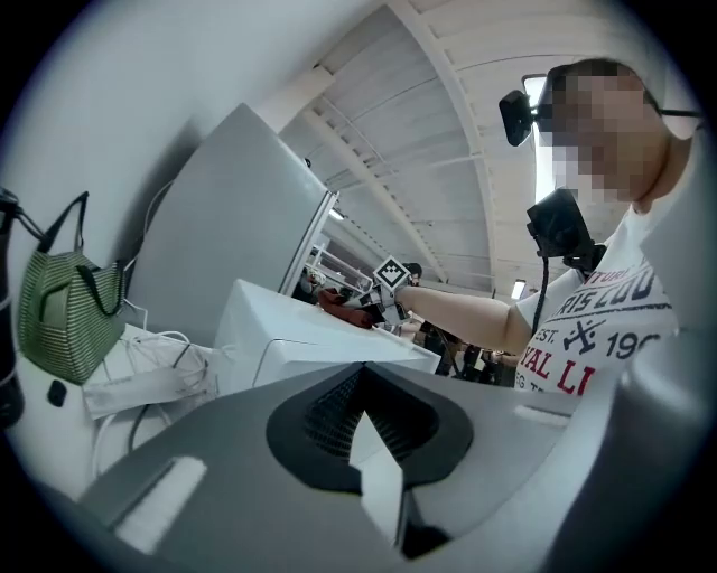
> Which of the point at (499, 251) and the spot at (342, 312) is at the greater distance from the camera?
The point at (499, 251) is the more distant one.
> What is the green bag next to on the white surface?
A tangle of cables
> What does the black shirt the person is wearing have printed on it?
The person's shirt is white, not black, and it has red and dark lettering printed on it.
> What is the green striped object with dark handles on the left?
It is a bag.
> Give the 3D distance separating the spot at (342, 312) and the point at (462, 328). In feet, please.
roughly 0.9 feet
